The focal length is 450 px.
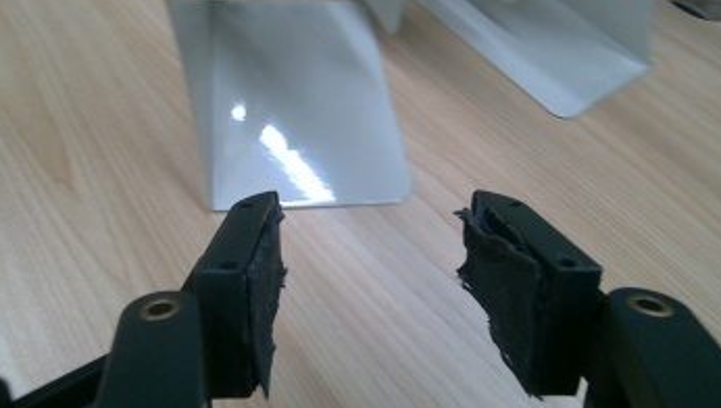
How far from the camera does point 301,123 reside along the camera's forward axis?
20.6cm

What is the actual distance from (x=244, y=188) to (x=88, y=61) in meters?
0.105

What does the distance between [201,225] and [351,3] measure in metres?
0.163

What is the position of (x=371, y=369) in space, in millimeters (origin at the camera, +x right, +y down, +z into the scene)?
(4, 56, 155)

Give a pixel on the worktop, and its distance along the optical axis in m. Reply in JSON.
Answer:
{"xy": [21, 153], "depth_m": 0.175}

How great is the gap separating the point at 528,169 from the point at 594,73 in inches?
3.55

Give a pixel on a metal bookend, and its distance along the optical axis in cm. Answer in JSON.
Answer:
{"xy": [299, 109], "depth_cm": 21.1}

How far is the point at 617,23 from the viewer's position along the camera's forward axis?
0.281 meters

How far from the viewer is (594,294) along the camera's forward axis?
0.237ft

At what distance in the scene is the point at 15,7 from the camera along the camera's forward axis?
0.217 metres

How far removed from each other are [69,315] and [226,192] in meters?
0.069

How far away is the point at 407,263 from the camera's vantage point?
0.178 metres

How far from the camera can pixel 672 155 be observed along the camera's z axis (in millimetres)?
233

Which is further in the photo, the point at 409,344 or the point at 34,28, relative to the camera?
the point at 34,28

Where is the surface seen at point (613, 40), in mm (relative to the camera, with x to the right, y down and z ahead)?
(153, -100, 280)

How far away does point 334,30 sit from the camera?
0.803 feet

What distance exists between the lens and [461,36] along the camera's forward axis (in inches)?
10.16

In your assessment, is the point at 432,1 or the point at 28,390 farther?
the point at 432,1

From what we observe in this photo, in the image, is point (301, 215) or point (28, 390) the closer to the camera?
point (28, 390)
